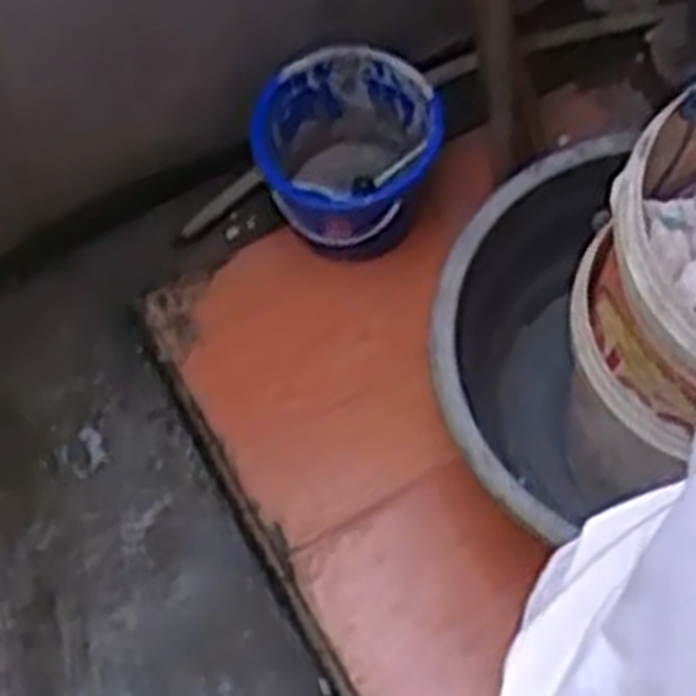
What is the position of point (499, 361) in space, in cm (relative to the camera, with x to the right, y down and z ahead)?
(19.2, 1.7, 174.1)

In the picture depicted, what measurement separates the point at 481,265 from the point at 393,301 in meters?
0.225

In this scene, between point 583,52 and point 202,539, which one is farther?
point 583,52

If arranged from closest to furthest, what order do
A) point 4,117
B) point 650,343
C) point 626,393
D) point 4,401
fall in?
point 650,343
point 626,393
point 4,117
point 4,401

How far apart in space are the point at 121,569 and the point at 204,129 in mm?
588

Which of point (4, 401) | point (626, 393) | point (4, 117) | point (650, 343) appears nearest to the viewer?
point (650, 343)

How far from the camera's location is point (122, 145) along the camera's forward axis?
175.0cm

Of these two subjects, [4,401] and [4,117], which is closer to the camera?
[4,117]

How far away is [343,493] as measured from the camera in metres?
1.727

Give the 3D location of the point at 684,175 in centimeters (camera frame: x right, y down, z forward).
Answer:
(32.1, -16.5, 130.7)

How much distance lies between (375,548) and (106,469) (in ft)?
1.214

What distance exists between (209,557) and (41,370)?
1.136 feet

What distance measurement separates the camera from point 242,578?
169.4cm

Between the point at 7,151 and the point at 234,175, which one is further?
the point at 234,175

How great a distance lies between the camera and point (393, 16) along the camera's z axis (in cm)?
185.1

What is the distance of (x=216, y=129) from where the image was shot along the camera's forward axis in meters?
1.833

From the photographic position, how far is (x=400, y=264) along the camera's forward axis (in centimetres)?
179.1

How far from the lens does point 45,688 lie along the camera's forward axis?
1.643 metres

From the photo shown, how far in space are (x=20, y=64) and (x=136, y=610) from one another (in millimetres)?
673

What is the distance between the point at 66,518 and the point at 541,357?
648 millimetres

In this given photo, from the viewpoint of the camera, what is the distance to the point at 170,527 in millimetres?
1741

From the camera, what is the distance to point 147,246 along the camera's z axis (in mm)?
1874

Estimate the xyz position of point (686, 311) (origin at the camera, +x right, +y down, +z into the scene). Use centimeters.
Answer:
(28.8, -3.1, 116.6)
